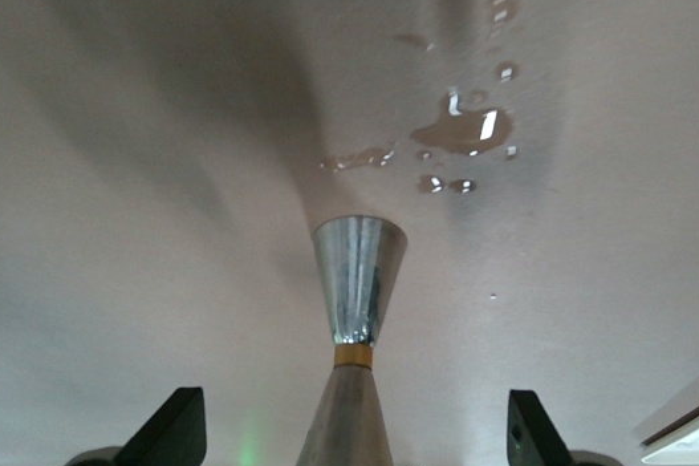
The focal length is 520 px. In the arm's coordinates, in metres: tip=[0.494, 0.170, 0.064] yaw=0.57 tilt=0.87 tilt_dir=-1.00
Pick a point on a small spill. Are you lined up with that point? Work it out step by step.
Small spill: pixel (464, 133)
Going straight down, the gripper lands at: (356, 419)
Gap right in the image ≈ 0.036 m
Gap up in the image ≈ 0.051 m
Image right, in the arm's axes = (cos(yaw), sin(yaw)) = (cos(0.57), sin(0.57)) = (0.842, 0.540)
Image up, in the arm's axes = (-sin(yaw), cos(yaw)) = (-0.540, 0.842)
Move = gap right · image right + gap up · image up = 0.036 · (0.842, 0.540) + 0.051 · (-0.540, 0.842) = (0.003, 0.062) m
Target = tip + move = (0.494, 0.170) + (0.003, 0.062) = (0.497, 0.232) m
Length of the move = √(0.003² + 0.062²) = 0.062 m
Lined up (within 0.02 m)? 0.062 ≥ 0.02, so no
